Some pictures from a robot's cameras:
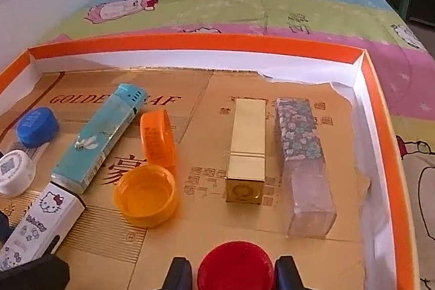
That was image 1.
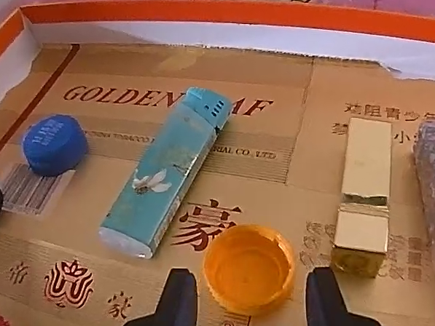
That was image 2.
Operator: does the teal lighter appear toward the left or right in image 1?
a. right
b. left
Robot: b
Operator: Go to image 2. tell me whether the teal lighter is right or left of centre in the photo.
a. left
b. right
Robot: a
